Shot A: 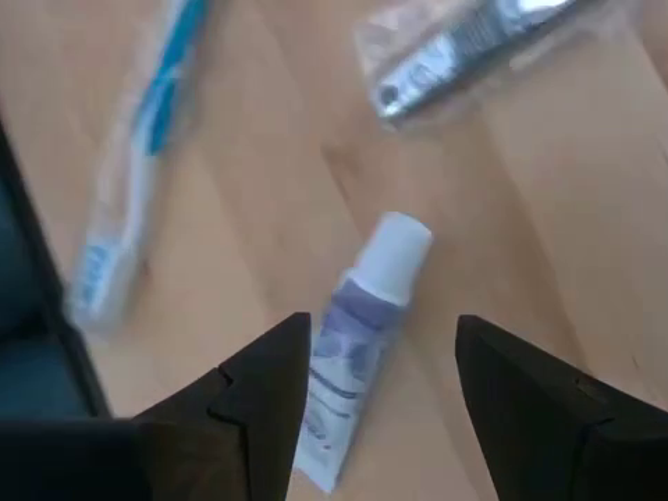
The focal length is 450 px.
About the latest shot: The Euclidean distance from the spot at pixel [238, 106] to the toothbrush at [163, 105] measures 2.9 cm.
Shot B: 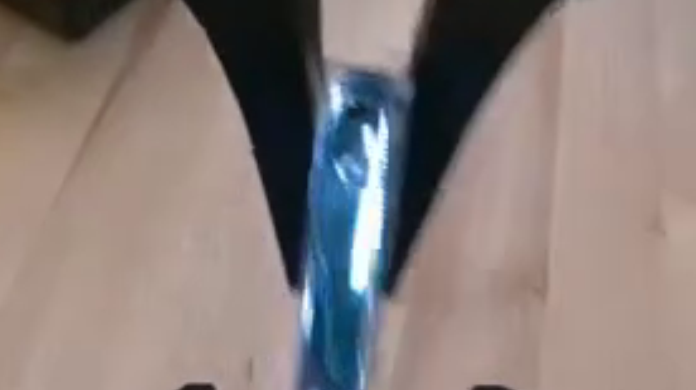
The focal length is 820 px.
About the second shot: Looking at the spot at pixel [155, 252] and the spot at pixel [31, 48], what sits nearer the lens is the spot at pixel [155, 252].
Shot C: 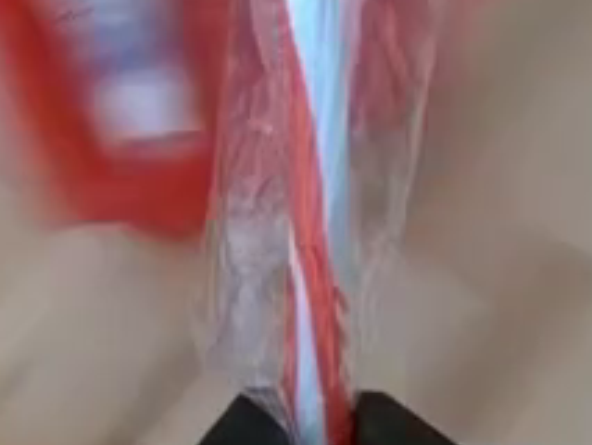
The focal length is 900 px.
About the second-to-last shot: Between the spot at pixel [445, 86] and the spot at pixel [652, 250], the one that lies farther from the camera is the spot at pixel [652, 250].
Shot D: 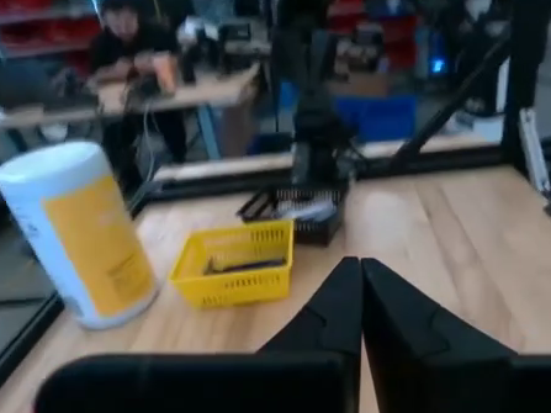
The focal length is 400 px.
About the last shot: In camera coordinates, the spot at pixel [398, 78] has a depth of 391.8 cm.
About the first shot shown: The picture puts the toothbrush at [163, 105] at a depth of 17.0 cm.
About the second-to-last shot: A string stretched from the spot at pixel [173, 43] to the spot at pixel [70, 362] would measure 9.8 cm.
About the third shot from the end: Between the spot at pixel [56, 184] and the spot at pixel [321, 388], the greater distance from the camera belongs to the spot at pixel [56, 184].
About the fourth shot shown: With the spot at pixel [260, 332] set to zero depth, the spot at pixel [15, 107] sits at 188.8 cm.
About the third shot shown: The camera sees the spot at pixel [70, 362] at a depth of 25.1 cm.
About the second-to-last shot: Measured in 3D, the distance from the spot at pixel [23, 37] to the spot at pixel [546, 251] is 16.4 cm.
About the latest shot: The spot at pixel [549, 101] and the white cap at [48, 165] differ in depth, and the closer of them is the white cap at [48, 165].
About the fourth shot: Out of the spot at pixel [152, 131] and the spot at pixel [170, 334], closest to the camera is the spot at pixel [170, 334].
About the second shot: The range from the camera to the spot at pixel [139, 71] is 33.8 cm.
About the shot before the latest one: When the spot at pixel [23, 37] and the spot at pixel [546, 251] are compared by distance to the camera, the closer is the spot at pixel [546, 251].
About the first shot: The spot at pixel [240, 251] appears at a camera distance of 17.0 cm.
